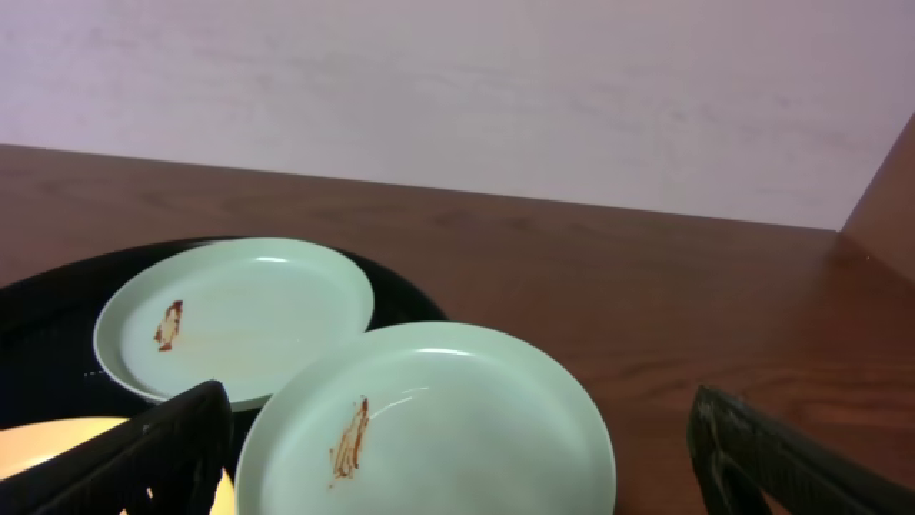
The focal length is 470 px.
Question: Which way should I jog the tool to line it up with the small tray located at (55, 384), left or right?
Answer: Left.

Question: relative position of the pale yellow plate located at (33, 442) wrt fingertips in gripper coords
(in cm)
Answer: Left by 21.1 cm, down by 11.0 cm, forward by 9.8 cm.

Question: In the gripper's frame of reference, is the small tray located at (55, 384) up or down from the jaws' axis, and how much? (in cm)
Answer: Down by 11.2 cm.

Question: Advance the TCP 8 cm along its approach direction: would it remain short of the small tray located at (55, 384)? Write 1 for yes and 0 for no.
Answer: 1

